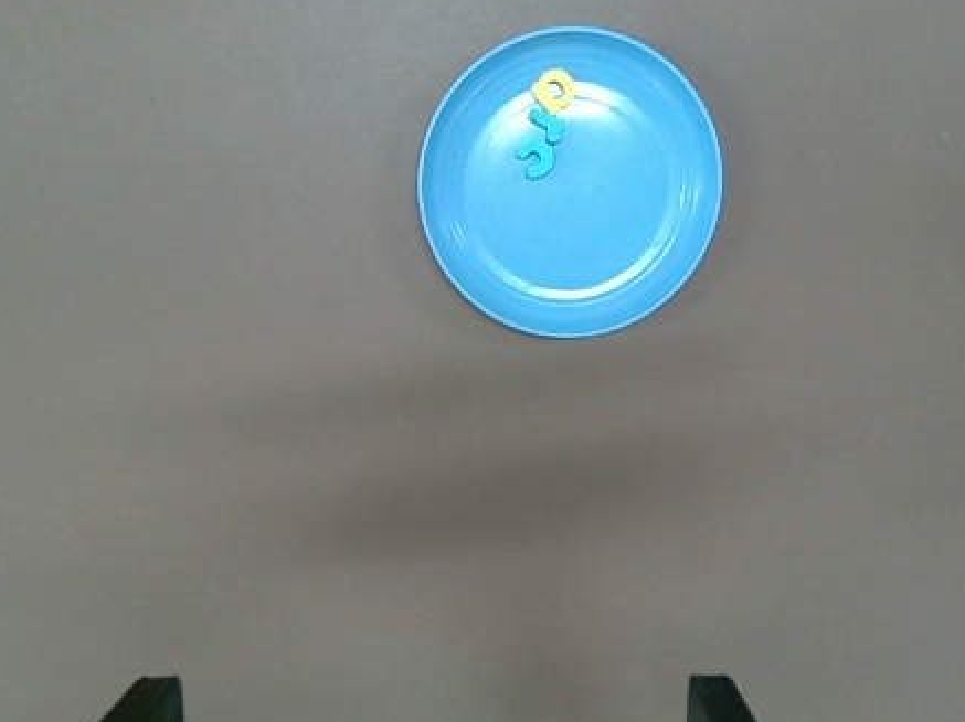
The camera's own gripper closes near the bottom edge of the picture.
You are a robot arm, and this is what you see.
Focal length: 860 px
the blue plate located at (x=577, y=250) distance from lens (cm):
58
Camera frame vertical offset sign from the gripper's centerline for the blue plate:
up
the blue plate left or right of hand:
right
